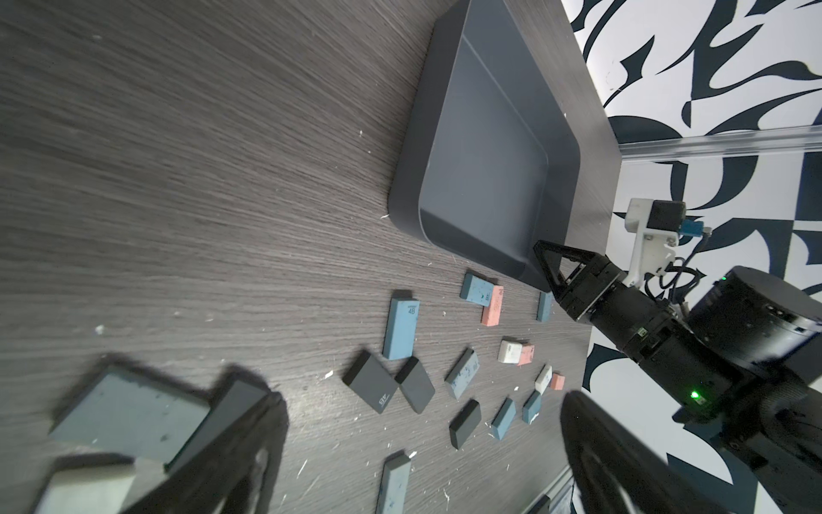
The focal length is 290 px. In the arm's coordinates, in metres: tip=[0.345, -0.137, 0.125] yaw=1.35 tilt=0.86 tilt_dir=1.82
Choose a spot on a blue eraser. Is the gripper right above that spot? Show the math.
Blue eraser: at (398, 347)
Going straight down, the gripper lands at: (286, 321)
Gap right in the picture ≈ 0.080 m
Gap up in the picture ≈ -0.038 m
Picture right, in the arm's axes = (cos(yaw), sin(yaw)) = (cos(1.35), sin(1.35)) = (0.219, 0.976)
Picture up, in the arm's axes = (-sin(yaw), cos(yaw)) = (-0.976, 0.219)
Move = gap right · picture right + gap up · picture up = 0.080 · (0.219, 0.976) + (-0.038) · (-0.976, 0.219) = (0.055, 0.070) m
Goal = tip + move = (0.345, -0.137) + (0.055, 0.070) = (0.400, -0.067) m
Length of the move = √(0.055² + 0.070²) = 0.089 m
Lined up (within 0.02 m)? 0.089 ≥ 0.02, so no
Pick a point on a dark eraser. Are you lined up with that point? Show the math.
Dark eraser: at (372, 382)
Going straight down, the gripper lands at: (286, 321)
Gap right in the picture ≈ 0.056 m
Gap up in the picture ≈ -0.056 m
Picture right, in the arm's axes = (cos(yaw), sin(yaw)) = (cos(1.35), sin(1.35)) = (0.219, 0.976)
Picture up, in the arm's axes = (-sin(yaw), cos(yaw)) = (-0.976, 0.219)
Move = gap right · picture right + gap up · picture up = 0.056 · (0.219, 0.976) + (-0.056) · (-0.976, 0.219) = (0.067, 0.042) m
Goal = tip + move = (0.345, -0.137) + (0.067, 0.042) = (0.412, -0.095) m
Length of the move = √(0.067² + 0.042²) = 0.079 m
Lined up (within 0.02 m)? 0.079 ≥ 0.02, so no
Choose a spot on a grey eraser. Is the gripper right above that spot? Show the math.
Grey eraser: at (412, 377)
Going straight down, the gripper lands at: (286, 321)
Gap right in the picture ≈ 0.098 m
Gap up in the picture ≈ -0.069 m
Picture right, in the arm's axes = (cos(yaw), sin(yaw)) = (cos(1.35), sin(1.35)) = (0.219, 0.976)
Picture up, in the arm's axes = (-sin(yaw), cos(yaw)) = (-0.976, 0.219)
Move = gap right · picture right + gap up · picture up = 0.098 · (0.219, 0.976) + (-0.069) · (-0.976, 0.219) = (0.089, 0.081) m
Goal = tip + move = (0.345, -0.137) + (0.089, 0.081) = (0.434, -0.056) m
Length of the move = √(0.089² + 0.081²) = 0.120 m
Lined up (within 0.02 m)? 0.120 ≥ 0.02, so no
